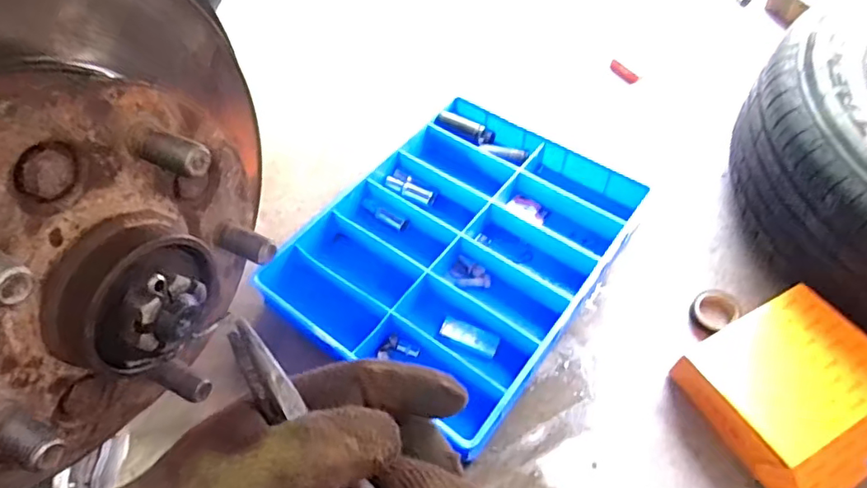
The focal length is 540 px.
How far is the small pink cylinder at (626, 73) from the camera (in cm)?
96.8
